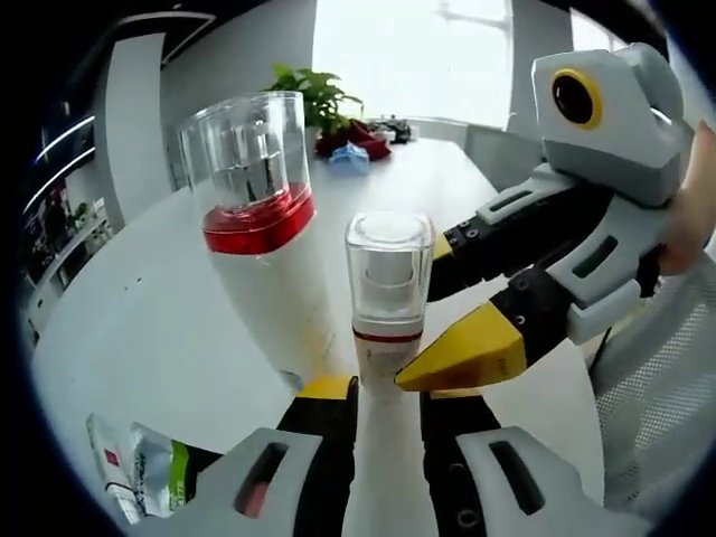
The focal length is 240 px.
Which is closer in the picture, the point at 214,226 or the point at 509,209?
the point at 214,226

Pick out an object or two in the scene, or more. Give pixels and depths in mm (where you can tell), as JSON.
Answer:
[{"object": "mesh chair", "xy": [660, 382]}, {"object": "white table", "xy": [135, 324]}, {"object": "taller white bottle", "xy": [267, 235], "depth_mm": 67}, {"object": "small white bottle", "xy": [387, 293], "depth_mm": 78}, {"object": "potted plant", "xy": [307, 91], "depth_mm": 529}]

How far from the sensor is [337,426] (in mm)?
67

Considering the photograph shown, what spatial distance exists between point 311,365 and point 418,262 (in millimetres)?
79

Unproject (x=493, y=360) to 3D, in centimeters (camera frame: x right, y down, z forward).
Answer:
(3.8, 2.9, 7.0)

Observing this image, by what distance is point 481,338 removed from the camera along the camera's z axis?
0.073 m

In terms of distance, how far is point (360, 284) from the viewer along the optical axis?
0.079 metres

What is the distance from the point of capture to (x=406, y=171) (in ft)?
1.958

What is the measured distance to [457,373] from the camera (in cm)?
7.6

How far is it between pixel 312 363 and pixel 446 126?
2.063 m

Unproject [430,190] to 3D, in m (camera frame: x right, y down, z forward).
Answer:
(0.101, -0.177, 0.468)

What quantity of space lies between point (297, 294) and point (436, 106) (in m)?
2.075

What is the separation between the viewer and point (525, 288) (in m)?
0.077

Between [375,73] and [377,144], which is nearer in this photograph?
[377,144]

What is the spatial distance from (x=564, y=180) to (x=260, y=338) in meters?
0.174

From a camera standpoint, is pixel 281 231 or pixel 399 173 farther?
pixel 399 173

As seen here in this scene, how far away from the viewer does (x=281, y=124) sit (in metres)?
0.061

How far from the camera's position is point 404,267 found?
73 millimetres
